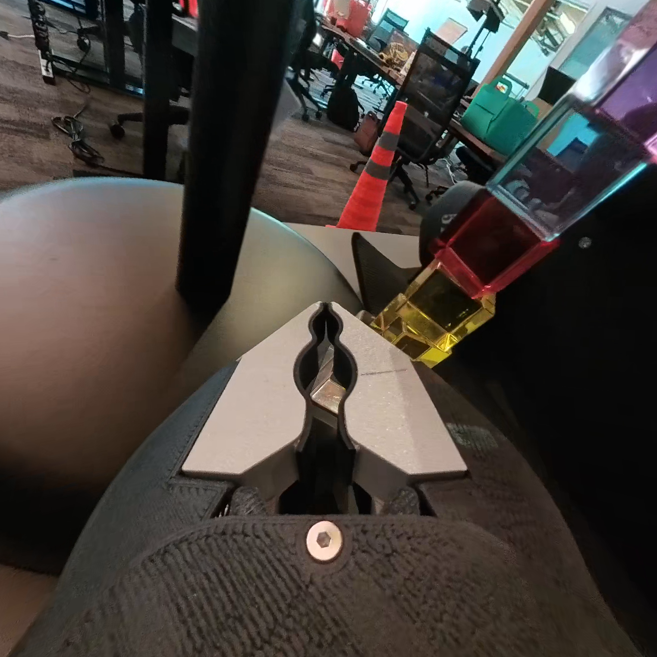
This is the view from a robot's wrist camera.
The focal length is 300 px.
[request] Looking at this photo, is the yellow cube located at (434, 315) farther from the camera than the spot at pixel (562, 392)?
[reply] No.
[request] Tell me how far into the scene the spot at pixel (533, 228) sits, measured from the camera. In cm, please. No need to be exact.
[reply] Looks like 9 centimeters.
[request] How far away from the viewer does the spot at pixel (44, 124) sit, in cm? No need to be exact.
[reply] 131 centimeters.
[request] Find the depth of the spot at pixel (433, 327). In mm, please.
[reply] It's 120 millimeters away.
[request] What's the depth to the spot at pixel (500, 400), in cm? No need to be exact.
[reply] The depth is 27 centimeters.
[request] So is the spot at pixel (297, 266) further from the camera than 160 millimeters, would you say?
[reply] Yes.
